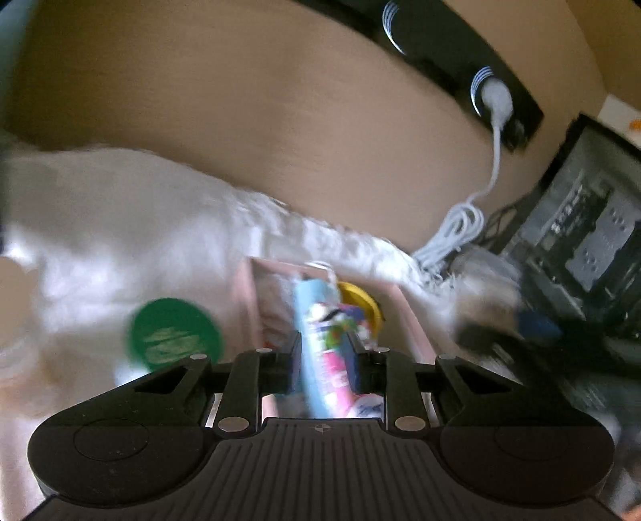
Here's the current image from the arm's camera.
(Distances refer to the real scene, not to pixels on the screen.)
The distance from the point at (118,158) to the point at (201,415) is 23.7cm.
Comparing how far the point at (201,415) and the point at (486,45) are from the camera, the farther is the point at (486,45).
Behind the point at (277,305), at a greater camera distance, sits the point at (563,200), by 9.3cm.
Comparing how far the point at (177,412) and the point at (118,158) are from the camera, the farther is the point at (118,158).
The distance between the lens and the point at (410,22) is 20.3cm.
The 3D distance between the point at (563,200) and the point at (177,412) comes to 54.5cm.
